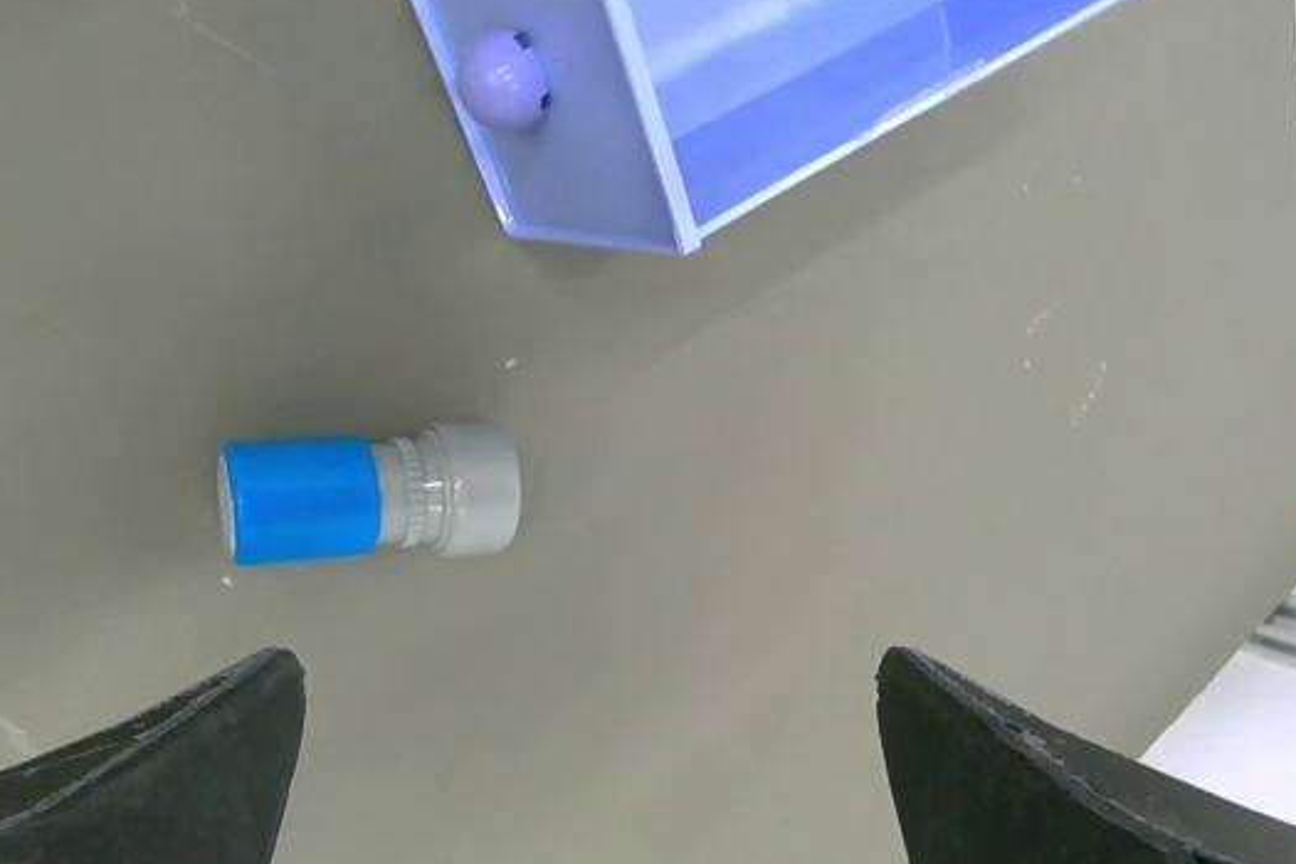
Question: Measure the width of the blue cap from the image. Use cm. No need to be exact. Answer in JSON.
Answer: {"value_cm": 3}

Question: Estimate depth: the blue cap. Use cm. No need to be exact. Answer in JSON.
Answer: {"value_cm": 21}

